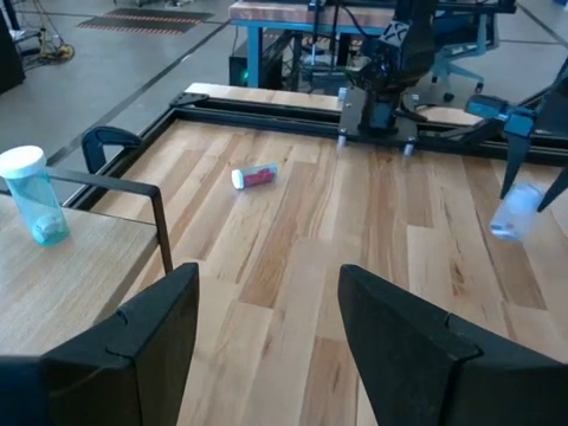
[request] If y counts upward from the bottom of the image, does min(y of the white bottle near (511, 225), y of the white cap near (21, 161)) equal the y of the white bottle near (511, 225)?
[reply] yes
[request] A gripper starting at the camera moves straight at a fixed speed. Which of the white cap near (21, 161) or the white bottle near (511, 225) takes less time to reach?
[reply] the white cap
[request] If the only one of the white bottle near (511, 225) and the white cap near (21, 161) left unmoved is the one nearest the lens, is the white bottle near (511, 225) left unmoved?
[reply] no
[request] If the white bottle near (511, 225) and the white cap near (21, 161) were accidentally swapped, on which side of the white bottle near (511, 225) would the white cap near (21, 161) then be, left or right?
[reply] right
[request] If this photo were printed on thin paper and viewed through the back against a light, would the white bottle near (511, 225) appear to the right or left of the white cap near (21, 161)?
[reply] left
